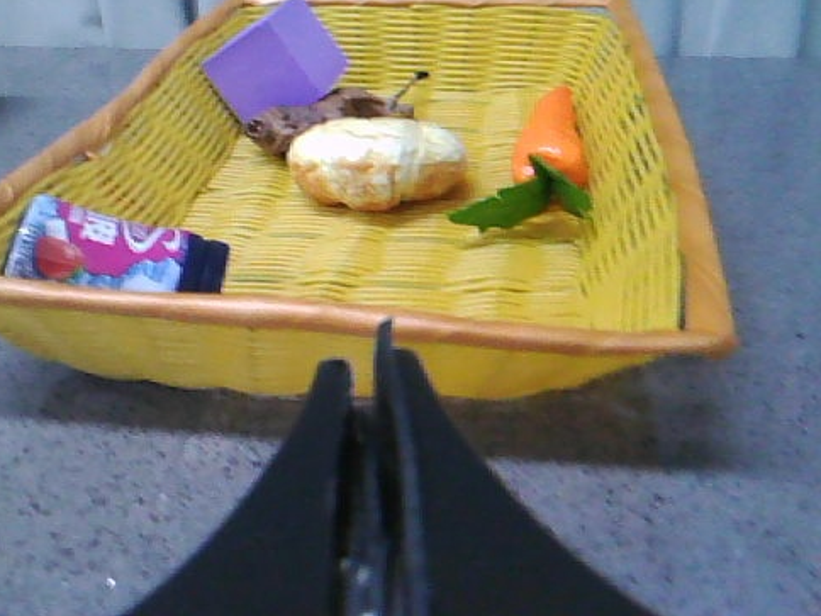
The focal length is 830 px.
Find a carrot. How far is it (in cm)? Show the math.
Position in the image: (550, 138)
Edges: (519, 135), (579, 135)
Size in pixels = 579 − 519 = 60 px
Actual size ≈ 3.1 cm
Depth = focal length × actual size / size in pixels = 830 × 3.1 / 60 = 42.9 cm
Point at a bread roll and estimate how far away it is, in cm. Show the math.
Position in the image: (377, 163)
Edges: (289, 163), (465, 163)
Size in pixels = 465 − 289 = 176 px
Actual size ≈ 9.4 cm
Depth = focal length × actual size / size in pixels = 830 × 9.4 / 176 = 44.3 cm
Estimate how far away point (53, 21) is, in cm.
79.8
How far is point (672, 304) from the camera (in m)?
0.292
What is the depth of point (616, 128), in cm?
45.0
